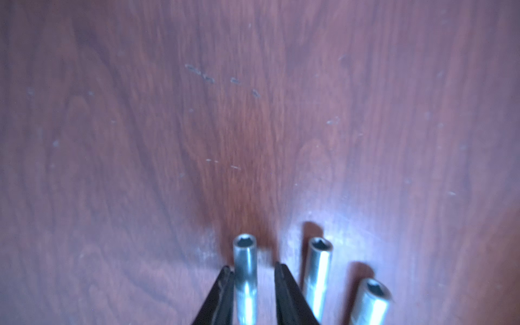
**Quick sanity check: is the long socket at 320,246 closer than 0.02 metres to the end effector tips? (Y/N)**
N

